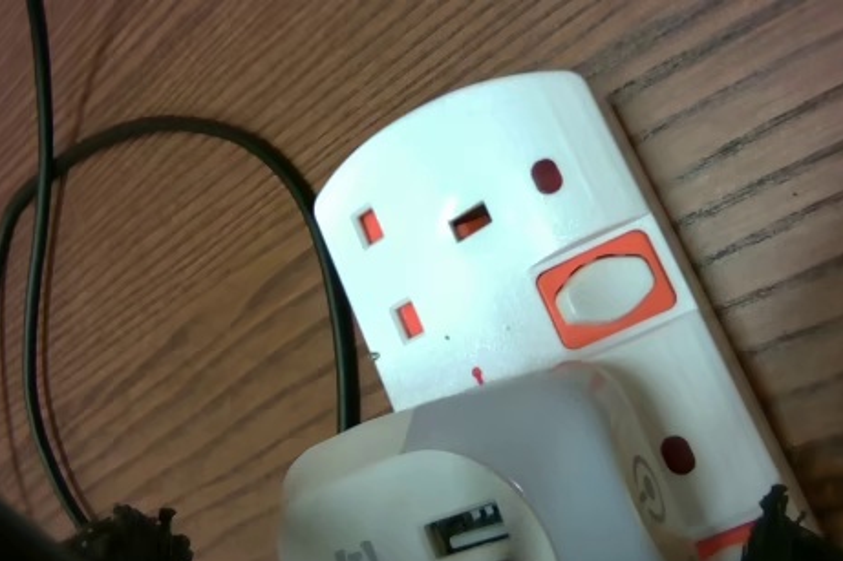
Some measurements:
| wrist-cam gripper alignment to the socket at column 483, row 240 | right: 0.5 centimeters, up: 3.8 centimeters |
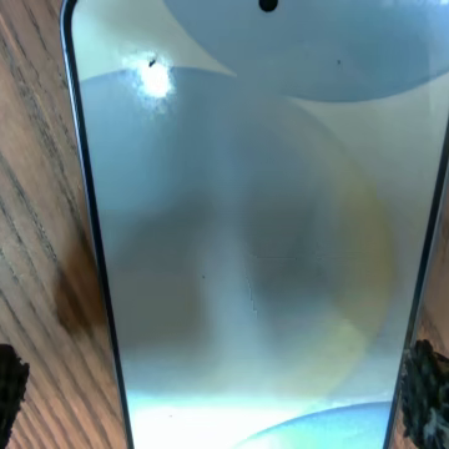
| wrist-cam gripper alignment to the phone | right: 1.1 centimeters, up: 3.5 centimeters |
